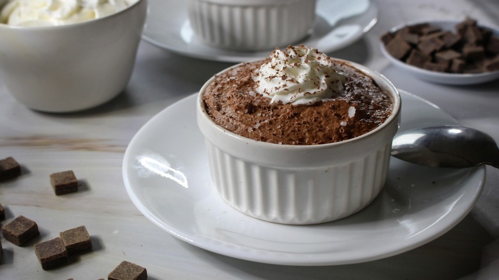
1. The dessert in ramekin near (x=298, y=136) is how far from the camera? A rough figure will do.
0.36 m
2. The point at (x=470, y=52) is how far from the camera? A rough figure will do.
0.51 m
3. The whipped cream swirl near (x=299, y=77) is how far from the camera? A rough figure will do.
0.38 m
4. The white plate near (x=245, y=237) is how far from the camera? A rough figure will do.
0.36 m
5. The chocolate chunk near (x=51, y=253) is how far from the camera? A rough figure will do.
0.36 m
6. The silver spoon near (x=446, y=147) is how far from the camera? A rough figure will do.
0.40 m
